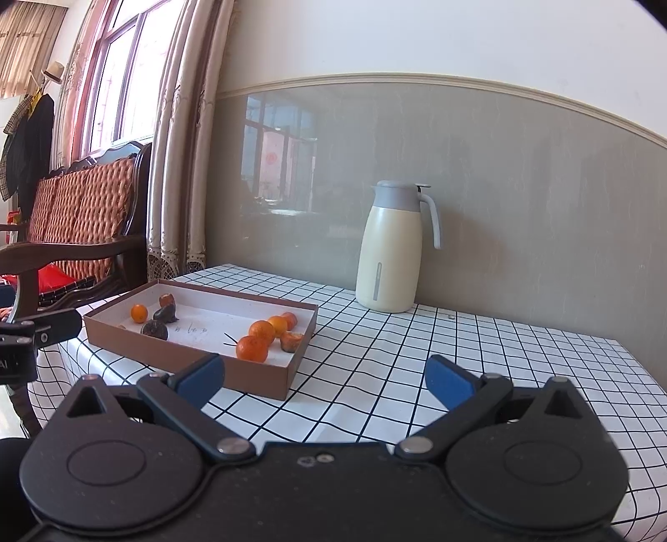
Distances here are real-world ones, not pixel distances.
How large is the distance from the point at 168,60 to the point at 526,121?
1.088 m

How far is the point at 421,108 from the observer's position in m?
0.649

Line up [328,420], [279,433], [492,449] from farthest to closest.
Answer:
[328,420]
[279,433]
[492,449]

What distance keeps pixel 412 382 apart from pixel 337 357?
119 millimetres

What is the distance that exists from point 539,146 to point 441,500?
0.791 meters

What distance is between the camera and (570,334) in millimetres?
571

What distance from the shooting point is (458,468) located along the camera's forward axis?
0.047 meters

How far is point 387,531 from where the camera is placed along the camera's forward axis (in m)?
0.035

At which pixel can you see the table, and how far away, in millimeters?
[417,355], 480 millimeters

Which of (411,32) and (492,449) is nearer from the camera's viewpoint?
(492,449)

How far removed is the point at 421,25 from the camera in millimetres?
592

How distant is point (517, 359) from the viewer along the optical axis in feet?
1.537

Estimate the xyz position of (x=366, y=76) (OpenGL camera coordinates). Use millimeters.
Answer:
(104, 539, -678)

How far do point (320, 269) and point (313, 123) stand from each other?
40.0 cm

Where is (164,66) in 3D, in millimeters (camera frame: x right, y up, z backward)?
(-553, 744, -763)

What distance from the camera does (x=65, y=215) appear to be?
1118 millimetres

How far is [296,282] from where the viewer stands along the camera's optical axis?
80.9cm

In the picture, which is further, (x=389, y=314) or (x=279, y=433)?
(x=389, y=314)
